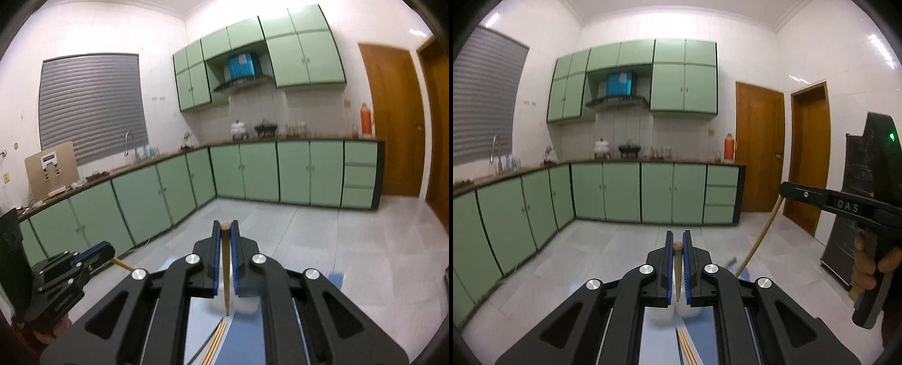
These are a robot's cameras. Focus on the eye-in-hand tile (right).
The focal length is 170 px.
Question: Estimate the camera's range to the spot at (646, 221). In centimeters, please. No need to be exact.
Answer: Approximately 205 cm.

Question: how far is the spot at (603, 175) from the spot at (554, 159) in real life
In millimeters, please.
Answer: Approximately 1081 mm.

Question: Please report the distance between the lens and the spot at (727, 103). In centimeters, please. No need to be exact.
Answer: Approximately 221 cm.

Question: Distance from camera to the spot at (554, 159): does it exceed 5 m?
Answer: No.

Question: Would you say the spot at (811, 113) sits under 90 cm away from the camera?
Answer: No.

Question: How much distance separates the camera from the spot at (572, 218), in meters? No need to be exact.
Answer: Approximately 2.01 m.

